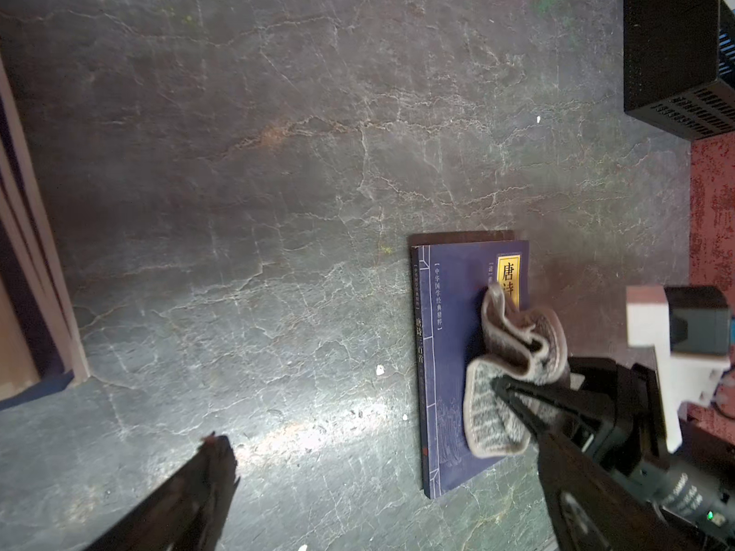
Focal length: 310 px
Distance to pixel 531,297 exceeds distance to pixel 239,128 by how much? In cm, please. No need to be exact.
13 centimetres
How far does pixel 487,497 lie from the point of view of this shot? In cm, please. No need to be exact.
28 centimetres
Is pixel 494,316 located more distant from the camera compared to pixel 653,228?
no
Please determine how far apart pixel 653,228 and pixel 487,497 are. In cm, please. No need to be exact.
45 centimetres
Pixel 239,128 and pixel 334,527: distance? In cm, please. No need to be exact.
25 centimetres
